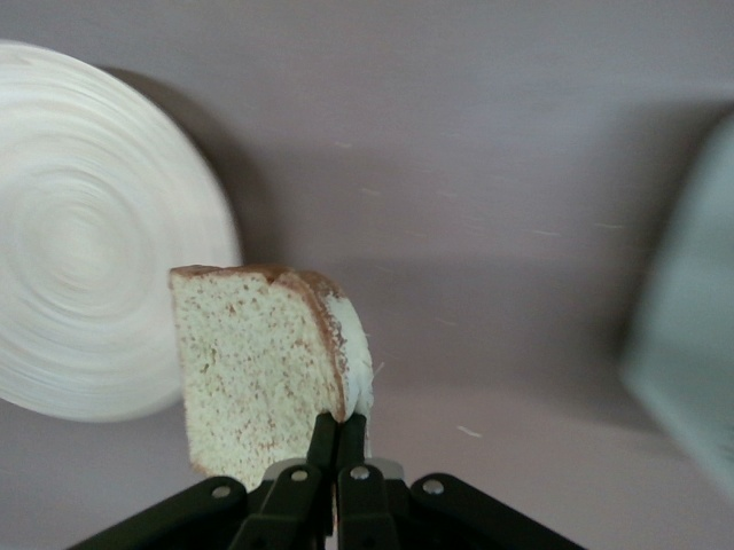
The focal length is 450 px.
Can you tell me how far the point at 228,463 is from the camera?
0.230m

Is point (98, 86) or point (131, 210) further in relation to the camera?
point (131, 210)

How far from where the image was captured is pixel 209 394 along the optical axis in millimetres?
231

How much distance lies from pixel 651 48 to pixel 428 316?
0.260 meters

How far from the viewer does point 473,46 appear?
0.322 m

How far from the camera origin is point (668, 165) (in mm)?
336

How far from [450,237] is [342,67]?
6.15 inches

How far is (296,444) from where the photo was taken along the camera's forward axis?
194mm

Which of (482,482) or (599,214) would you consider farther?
(482,482)

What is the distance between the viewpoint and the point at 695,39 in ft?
1.022

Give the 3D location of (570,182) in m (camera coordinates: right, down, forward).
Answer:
(0.157, -0.074, 0.346)

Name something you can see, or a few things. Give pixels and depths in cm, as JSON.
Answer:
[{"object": "plate", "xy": [82, 229], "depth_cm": 37.0}, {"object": "bread", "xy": [258, 367], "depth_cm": 20.5}, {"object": "toaster", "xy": [688, 344], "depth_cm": 28.8}]

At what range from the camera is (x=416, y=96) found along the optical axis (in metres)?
0.335

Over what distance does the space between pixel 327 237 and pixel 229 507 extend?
281 millimetres

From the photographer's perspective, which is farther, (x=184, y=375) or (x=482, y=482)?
(x=482, y=482)

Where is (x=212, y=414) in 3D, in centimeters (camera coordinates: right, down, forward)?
(-8.2, 7.2, 23.2)

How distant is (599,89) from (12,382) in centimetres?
56.9

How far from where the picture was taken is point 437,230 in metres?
0.364
